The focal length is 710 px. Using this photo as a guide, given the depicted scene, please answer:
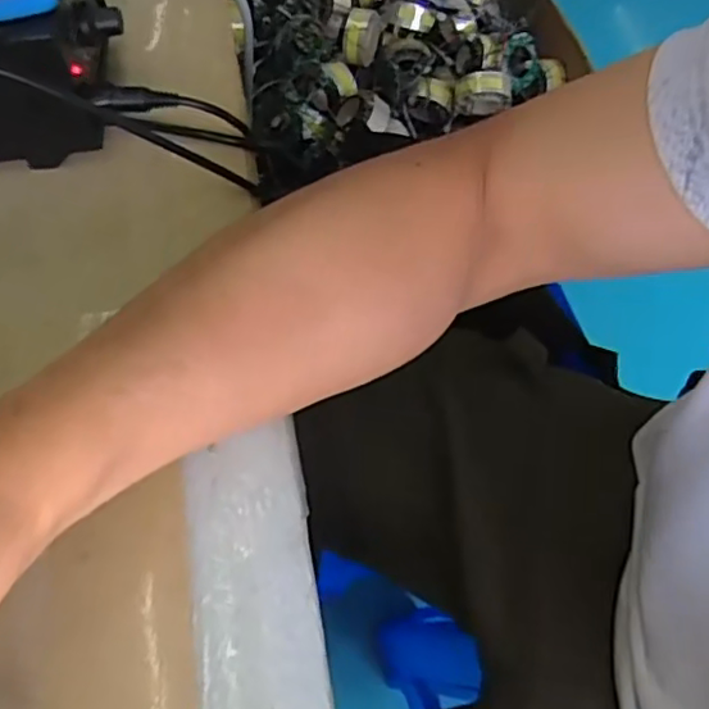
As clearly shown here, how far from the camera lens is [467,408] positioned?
21.25 inches

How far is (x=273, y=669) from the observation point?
0.938ft

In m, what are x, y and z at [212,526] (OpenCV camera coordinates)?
(-0.062, 0.071, 0.306)

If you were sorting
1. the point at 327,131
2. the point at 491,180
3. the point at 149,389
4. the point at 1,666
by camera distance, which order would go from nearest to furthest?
the point at 149,389 → the point at 1,666 → the point at 491,180 → the point at 327,131

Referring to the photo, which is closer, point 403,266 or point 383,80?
point 403,266

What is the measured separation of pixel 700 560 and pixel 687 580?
0.58 inches

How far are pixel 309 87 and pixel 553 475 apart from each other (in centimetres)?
53.0

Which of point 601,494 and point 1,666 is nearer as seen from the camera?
point 1,666

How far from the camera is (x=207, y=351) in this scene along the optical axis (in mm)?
261

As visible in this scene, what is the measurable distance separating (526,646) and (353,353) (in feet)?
0.748

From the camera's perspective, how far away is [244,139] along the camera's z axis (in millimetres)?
397

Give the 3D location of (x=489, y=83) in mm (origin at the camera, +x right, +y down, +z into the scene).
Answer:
(157, -328, 848)

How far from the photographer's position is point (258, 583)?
29.9 centimetres

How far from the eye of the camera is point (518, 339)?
55.1 centimetres

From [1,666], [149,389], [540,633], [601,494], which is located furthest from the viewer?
[601,494]

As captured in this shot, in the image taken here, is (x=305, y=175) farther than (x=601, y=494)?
Yes

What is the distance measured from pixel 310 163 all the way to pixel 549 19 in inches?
15.55

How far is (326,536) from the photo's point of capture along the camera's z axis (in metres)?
0.564

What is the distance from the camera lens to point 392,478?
0.555 metres

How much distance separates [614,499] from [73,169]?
1.440 feet

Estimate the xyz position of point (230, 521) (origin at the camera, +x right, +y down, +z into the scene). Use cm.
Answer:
(-5.5, 6.9, 30.7)

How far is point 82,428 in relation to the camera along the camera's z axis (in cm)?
23.3

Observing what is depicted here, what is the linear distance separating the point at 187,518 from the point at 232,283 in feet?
0.343
